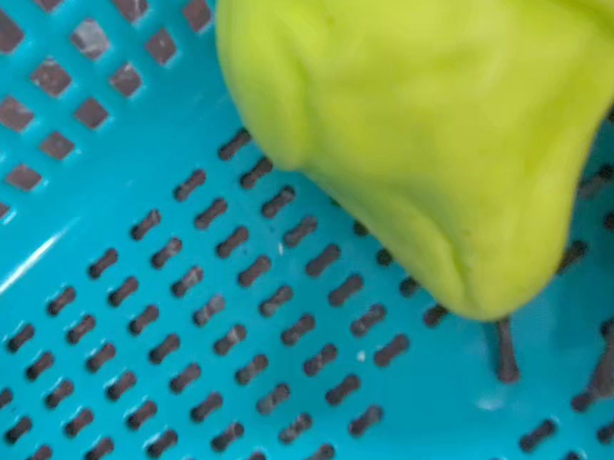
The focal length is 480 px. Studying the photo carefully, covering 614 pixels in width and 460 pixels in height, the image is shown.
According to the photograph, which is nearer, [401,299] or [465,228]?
[465,228]

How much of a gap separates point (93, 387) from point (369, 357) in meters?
0.073

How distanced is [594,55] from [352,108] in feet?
0.106

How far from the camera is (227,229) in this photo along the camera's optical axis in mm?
124

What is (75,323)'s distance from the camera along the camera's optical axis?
0.123 meters

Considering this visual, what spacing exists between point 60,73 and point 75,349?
64 mm

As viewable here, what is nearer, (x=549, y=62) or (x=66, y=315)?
(x=549, y=62)

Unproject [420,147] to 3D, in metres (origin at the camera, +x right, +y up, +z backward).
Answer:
(0.016, 0.011, -0.076)

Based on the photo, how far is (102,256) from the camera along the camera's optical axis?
124 mm

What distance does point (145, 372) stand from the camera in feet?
0.394

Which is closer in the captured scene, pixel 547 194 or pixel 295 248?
pixel 547 194

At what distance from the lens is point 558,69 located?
0.070 meters

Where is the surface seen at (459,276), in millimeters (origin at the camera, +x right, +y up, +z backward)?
(29, -9, -95)

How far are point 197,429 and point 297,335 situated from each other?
35 mm

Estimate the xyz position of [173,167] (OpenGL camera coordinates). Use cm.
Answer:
(-3.5, 1.5, -12.5)

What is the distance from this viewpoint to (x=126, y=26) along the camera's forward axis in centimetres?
10.1

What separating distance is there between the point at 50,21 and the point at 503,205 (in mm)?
85

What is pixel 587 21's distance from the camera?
0.069 meters

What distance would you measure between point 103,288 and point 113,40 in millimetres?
56

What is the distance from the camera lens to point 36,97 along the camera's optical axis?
9.8cm

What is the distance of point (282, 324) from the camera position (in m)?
0.121
